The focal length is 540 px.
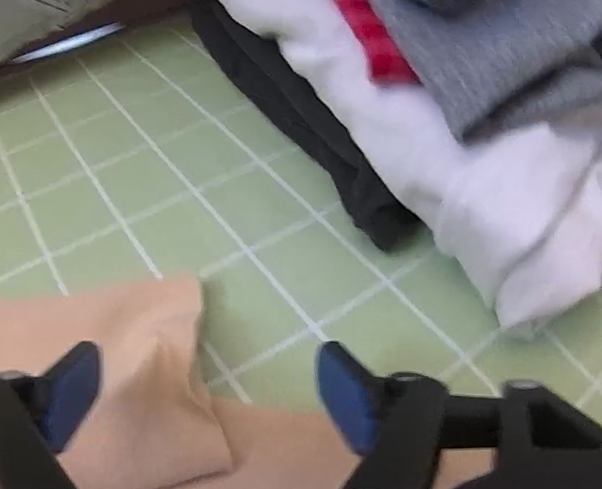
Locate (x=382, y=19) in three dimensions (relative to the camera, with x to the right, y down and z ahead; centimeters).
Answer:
(3.2, -8.0, 18.2)

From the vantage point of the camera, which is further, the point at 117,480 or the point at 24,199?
the point at 24,199

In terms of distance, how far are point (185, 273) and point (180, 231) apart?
0.024 m

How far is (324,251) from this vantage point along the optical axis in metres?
0.229

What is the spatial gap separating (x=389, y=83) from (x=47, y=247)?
0.163 m

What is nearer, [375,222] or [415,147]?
[415,147]

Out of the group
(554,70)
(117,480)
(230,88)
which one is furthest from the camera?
(230,88)

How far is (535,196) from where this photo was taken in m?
0.169

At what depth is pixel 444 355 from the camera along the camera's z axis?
0.197m

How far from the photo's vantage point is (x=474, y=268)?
0.623 ft

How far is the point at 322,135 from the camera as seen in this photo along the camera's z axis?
0.243 m

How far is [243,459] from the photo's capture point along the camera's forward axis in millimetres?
166

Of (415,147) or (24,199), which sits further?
(24,199)

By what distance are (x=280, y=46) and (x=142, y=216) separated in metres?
0.112

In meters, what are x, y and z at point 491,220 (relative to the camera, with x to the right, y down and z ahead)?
(0.064, -0.007, 0.171)

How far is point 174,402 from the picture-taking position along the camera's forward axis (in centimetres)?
17.4

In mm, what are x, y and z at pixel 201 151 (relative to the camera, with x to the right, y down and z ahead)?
(-51, -48, 271)

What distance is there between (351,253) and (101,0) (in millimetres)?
244

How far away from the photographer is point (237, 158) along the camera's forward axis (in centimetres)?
26.9

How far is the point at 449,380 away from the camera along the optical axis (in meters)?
0.189

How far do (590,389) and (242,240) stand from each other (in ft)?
0.528

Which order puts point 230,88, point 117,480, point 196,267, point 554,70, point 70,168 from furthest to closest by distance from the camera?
1. point 230,88
2. point 70,168
3. point 196,267
4. point 554,70
5. point 117,480

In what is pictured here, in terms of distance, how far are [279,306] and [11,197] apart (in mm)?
149
